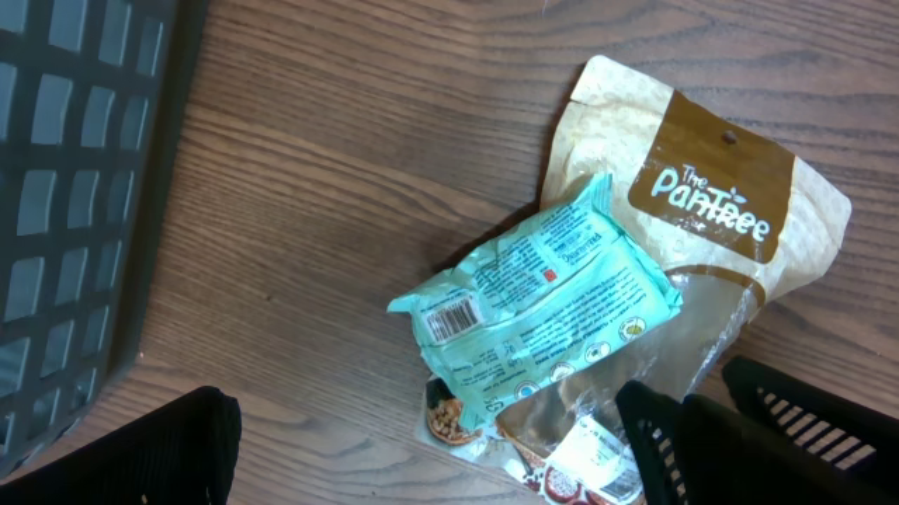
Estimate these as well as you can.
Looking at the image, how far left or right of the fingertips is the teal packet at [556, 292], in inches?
right 2.0 in
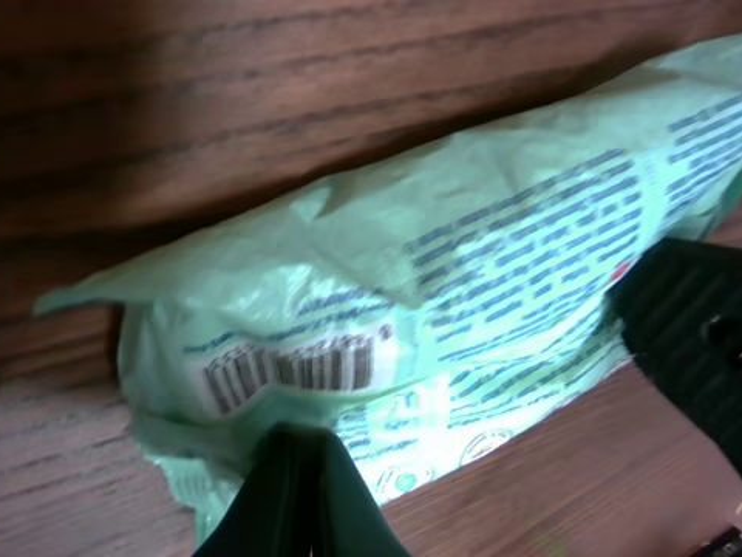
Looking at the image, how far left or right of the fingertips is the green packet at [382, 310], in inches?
right 0.5 in
